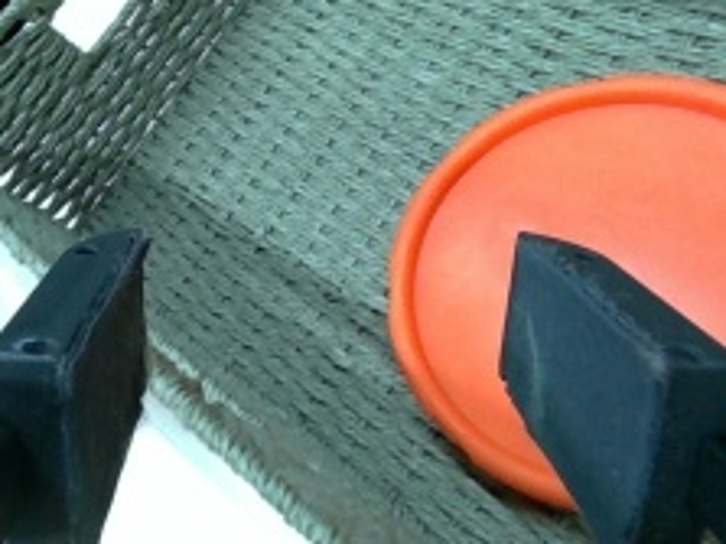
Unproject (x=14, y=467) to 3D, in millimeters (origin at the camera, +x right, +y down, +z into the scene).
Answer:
(-35, 20, 69)

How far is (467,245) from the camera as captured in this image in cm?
26.9

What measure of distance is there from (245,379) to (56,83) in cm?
17.9

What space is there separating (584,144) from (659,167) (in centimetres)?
2.6

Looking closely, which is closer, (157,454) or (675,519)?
(675,519)

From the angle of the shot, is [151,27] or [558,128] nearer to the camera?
[558,128]

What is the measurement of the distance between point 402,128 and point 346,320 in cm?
9.3

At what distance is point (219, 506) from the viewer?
0.30 m

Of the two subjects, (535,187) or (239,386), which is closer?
(535,187)

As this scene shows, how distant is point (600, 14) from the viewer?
1.010ft

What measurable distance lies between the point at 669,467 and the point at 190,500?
26.4 centimetres

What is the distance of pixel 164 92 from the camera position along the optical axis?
0.39 metres

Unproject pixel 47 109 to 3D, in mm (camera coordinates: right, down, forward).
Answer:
(-162, -84, 341)

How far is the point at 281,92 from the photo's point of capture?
367 mm

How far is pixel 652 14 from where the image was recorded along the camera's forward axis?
0.30m

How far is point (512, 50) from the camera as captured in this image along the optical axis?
319 mm

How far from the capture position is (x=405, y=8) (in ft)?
1.16
